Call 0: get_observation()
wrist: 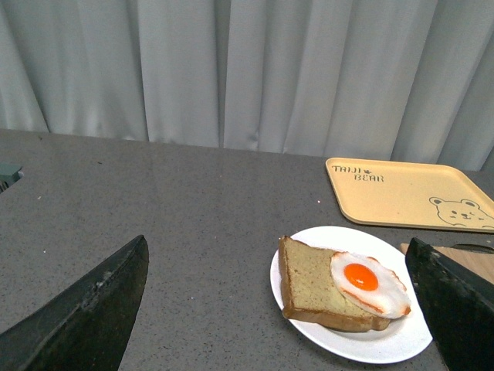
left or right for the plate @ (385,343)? Right, judging by the image.
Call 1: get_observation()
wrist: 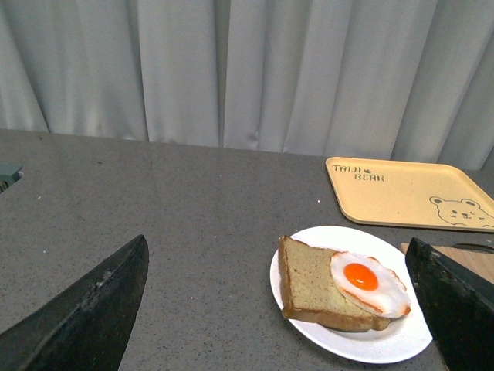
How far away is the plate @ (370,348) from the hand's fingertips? My estimate: 29.5 cm.
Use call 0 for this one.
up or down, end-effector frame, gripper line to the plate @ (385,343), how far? Should be 24.4 cm down.
